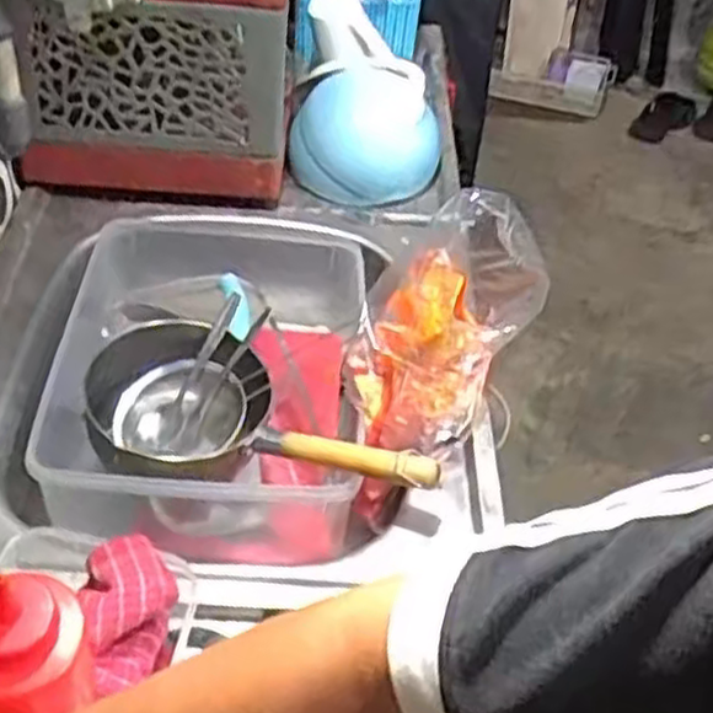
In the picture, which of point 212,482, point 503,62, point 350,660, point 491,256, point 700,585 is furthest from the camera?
point 503,62

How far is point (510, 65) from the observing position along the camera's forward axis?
2520 millimetres

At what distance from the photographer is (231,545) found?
2.624ft

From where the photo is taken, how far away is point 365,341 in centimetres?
79.8

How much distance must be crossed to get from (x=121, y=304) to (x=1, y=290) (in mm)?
119

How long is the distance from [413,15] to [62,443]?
2.266ft

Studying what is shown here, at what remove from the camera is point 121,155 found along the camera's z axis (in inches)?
37.51

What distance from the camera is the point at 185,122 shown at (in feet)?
3.050

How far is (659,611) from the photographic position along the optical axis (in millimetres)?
258

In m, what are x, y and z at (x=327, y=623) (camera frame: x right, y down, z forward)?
(-0.010, 0.095, 0.320)

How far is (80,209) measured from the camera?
0.968 meters

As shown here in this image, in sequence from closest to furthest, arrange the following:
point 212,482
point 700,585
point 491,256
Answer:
point 700,585, point 212,482, point 491,256

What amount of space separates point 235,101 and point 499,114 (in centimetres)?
170.0

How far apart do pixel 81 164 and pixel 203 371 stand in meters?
0.294

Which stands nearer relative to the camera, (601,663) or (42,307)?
(601,663)

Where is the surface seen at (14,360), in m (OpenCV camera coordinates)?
(-0.319, 0.004, 0.839)

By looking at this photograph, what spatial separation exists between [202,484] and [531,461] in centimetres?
113.3

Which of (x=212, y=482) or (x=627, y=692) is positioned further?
(x=212, y=482)

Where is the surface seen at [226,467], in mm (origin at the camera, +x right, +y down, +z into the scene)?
(-106, 91, 735)

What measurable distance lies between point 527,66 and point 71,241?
1.899m

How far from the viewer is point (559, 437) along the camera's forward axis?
1.934 meters

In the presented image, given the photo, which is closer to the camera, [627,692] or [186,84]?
[627,692]

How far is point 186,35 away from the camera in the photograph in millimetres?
860
